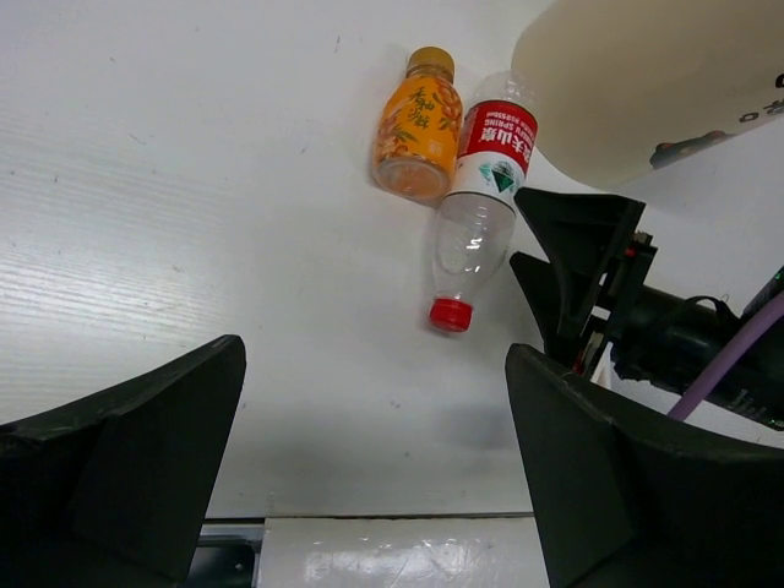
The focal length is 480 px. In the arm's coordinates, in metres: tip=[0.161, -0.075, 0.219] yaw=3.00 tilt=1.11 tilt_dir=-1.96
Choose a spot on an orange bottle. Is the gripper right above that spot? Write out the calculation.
Orange bottle: at (414, 153)
Going straight down, the gripper lands at: (251, 366)
Gap right in the picture ≈ 0.096 m
Gap up in the picture ≈ 0.153 m
Picture right, in the arm's axes = (cos(yaw), sin(yaw)) = (cos(3.00), sin(3.00)) = (-0.990, 0.141)
Picture up, in the arm's axes = (-sin(yaw), cos(yaw)) = (-0.141, -0.990)
Move = gap right × picture right + gap up × picture up = 0.096 × (-0.990, 0.141) + 0.153 × (-0.141, -0.990) = (-0.117, -0.138) m
Target = tip + move = (0.161, -0.075) + (-0.117, -0.138) = (0.044, -0.213) m
Length of the move = √((-0.117)² + (-0.138)²) = 0.181 m
Lined up (within 0.02 m)? 0.181 ≥ 0.02, so no
